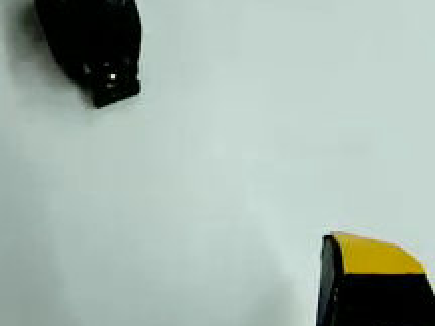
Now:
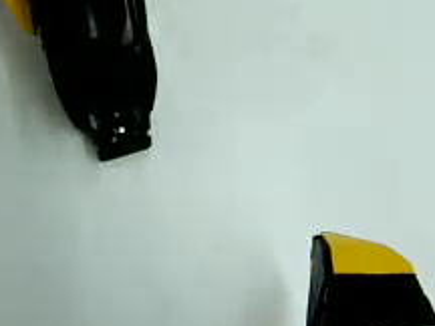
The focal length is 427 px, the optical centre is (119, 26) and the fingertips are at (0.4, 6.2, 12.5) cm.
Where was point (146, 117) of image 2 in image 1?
[134, 64]
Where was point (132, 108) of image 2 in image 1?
[121, 57]
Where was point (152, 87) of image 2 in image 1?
[137, 39]
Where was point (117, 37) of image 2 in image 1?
out of view
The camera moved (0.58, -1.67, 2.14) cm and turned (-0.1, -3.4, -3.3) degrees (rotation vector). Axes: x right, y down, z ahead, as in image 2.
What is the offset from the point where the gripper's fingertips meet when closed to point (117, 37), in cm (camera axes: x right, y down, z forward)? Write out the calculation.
In image 1: out of view, so can't triangulate
Depth by eye ≈ 16.3 cm
Right of the camera = (x - centre x) * depth / focal length = (117 - 119) * 16.3 / 427 = -0.1 cm
Down from the camera = (y - centre y) * depth / focal length = (37 - 26) * 16.3 / 427 = 0.4 cm
Offset = (right, down, depth) - fingertips = (-0.1, 0.4, 16.3) - (0.4, 6.2, 12.5) = (-0.5, -5.8, 3.8) cm
Is that point where the fingertips would close? no
